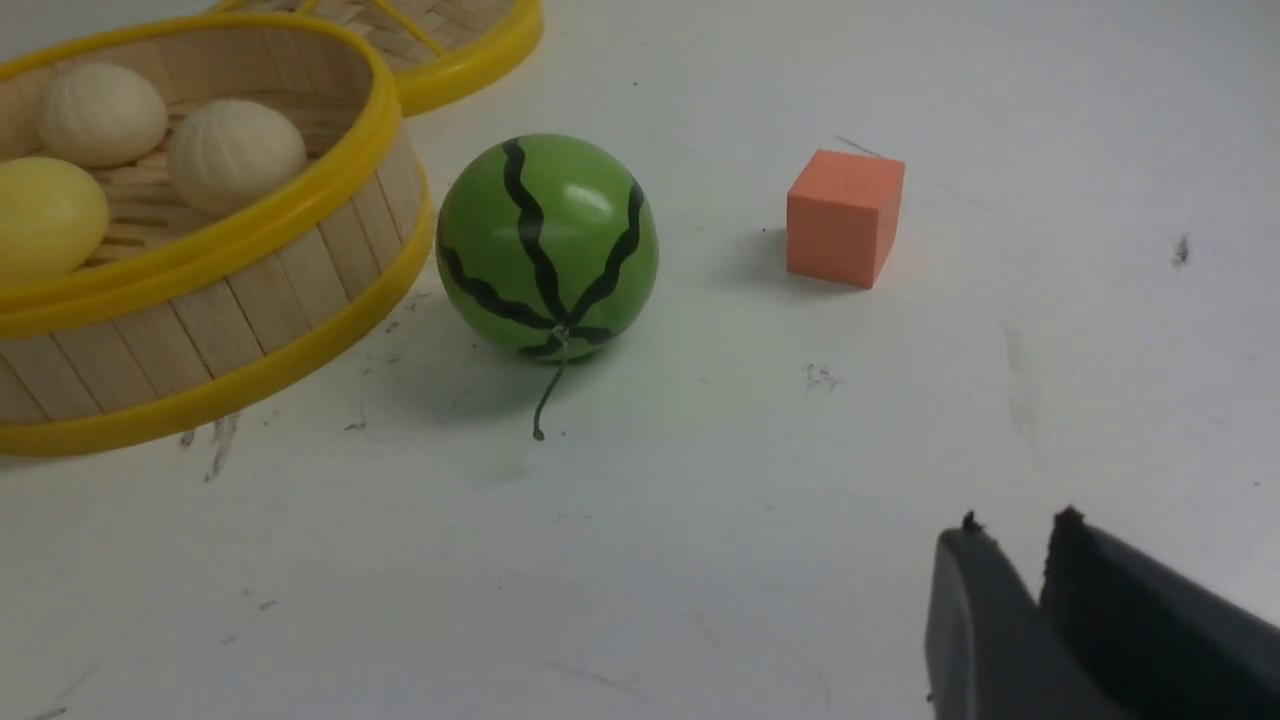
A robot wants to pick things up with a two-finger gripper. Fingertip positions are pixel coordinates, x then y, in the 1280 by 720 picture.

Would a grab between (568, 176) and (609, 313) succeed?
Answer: Yes

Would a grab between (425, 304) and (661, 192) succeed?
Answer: Yes

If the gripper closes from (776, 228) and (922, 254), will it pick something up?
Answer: Yes

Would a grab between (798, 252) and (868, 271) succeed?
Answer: No

